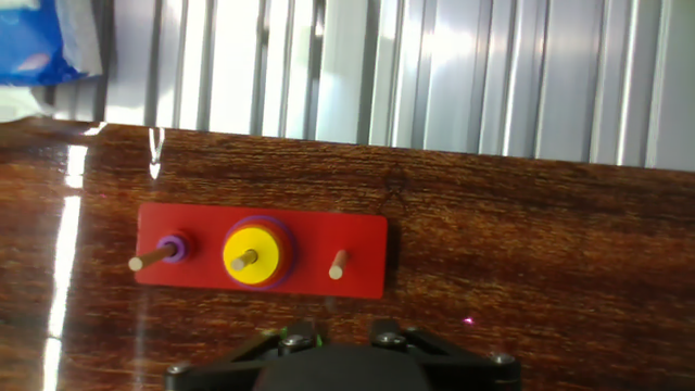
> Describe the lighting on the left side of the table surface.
bright glare streaks
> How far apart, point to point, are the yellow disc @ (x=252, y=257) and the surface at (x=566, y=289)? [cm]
About 21.6 centimeters
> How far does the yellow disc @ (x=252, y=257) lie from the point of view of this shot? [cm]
About 30.7 centimeters
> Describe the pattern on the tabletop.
dark brown wood grain
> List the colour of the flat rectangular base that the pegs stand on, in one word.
red
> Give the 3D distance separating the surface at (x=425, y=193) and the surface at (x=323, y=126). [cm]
About 8.8 centimeters
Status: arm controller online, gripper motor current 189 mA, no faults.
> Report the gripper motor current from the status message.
189 mA
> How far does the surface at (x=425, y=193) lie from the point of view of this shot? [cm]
About 34.7 centimeters
